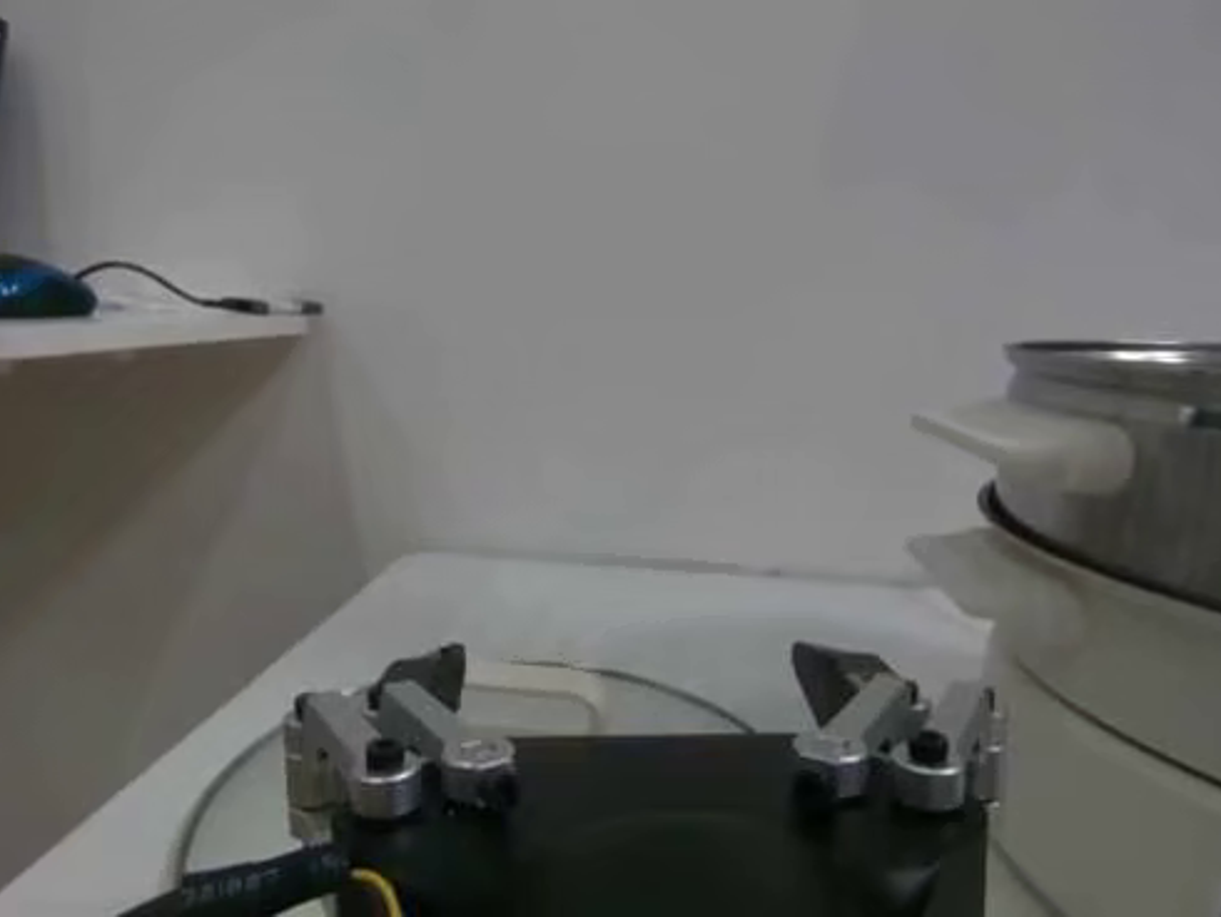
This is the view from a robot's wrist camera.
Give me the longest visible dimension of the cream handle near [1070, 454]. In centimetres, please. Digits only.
8.3

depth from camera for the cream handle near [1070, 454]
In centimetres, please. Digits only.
27.0

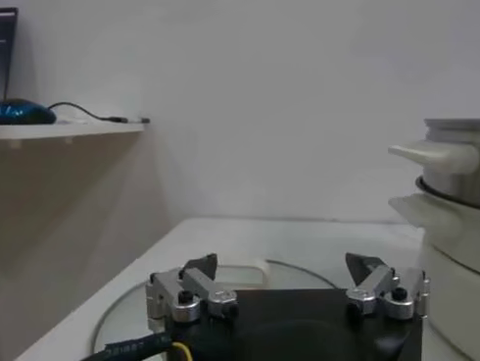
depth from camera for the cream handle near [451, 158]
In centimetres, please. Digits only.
26.1

